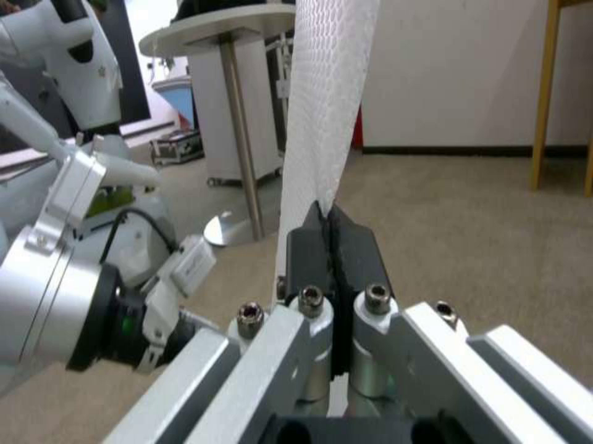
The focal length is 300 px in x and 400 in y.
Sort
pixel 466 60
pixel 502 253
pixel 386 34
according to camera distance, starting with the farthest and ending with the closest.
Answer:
pixel 386 34, pixel 466 60, pixel 502 253

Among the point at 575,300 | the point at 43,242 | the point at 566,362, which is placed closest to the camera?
the point at 43,242

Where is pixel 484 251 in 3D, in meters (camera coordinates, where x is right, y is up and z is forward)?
(0.662, -0.081, 1.061)

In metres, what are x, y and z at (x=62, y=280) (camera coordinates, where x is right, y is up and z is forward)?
(-0.189, -0.036, 0.236)

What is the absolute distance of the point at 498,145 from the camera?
1765 millimetres

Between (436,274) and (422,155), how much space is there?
128.7 centimetres

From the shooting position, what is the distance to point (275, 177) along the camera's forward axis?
2.345 m

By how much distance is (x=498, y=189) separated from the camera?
4.759ft

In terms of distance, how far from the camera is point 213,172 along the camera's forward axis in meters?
2.401

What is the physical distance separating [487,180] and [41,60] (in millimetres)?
2029

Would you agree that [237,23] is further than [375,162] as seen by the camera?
No

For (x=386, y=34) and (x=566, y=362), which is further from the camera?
(x=386, y=34)

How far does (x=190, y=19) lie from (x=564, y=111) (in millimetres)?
1826

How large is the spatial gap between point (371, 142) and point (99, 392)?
2.042 meters

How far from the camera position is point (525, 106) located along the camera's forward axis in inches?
64.52

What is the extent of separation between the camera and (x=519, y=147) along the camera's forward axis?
170.2 cm

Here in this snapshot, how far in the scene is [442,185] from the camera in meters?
1.613

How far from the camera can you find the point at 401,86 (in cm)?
205.6

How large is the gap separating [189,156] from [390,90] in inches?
101.75

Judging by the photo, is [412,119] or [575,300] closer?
[575,300]

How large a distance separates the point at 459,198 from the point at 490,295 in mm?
658

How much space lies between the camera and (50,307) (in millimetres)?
227

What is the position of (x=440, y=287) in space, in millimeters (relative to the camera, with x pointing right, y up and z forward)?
(453, -156, 951)
